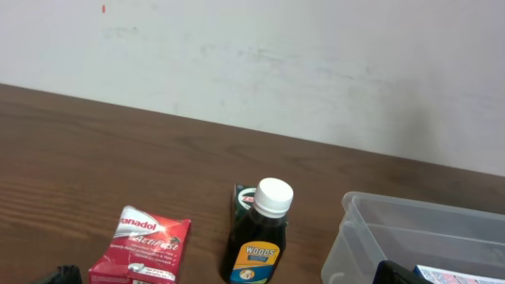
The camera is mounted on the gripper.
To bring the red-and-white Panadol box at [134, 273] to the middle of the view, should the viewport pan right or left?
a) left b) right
a)
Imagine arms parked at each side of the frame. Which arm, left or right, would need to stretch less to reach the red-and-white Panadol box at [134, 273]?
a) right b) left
b)
